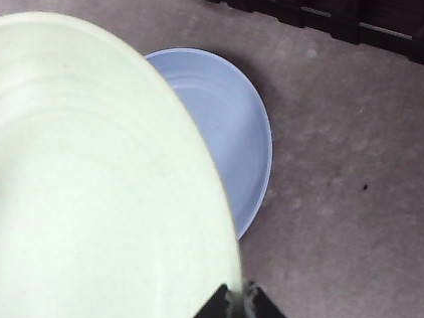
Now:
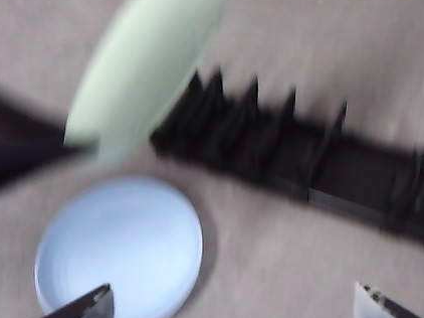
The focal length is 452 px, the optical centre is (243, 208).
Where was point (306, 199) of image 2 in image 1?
out of view
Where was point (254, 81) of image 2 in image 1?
out of view
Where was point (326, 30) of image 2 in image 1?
out of view
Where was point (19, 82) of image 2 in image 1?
out of view
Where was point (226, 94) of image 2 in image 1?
out of view
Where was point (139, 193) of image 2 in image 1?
[183, 69]
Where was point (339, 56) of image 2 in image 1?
out of view
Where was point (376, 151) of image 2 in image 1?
out of view
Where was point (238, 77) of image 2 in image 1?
out of view
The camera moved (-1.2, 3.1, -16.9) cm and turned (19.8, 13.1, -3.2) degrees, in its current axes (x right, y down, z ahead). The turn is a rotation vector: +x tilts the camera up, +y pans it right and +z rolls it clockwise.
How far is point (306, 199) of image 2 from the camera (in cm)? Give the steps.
In image 1: out of view, so can't triangulate
Depth by eye ≈ 53.9 cm
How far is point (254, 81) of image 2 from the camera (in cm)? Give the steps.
In image 1: out of view, so can't triangulate
Depth by eye ≈ 55.7 cm
